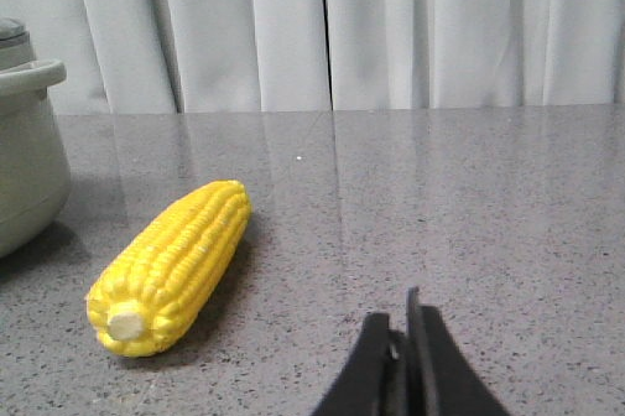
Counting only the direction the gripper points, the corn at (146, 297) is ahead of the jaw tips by 14.2 centimetres.
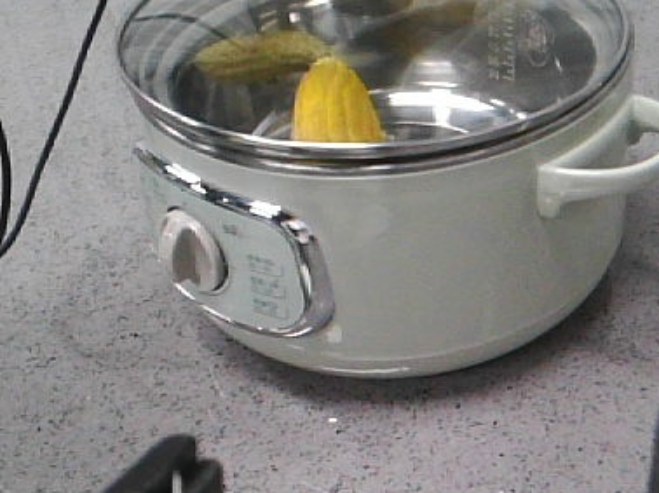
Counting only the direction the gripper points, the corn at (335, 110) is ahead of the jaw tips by 34.1 centimetres.
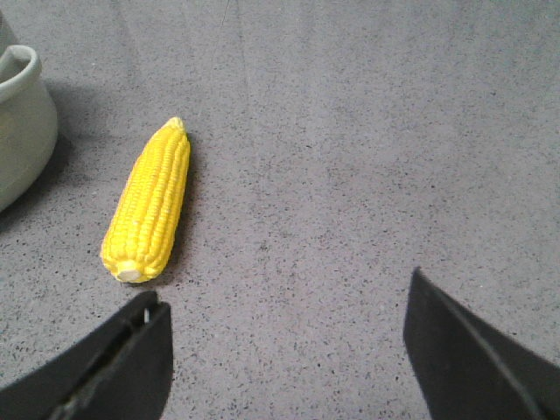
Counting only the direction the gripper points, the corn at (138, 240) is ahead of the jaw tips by 18.2 centimetres.
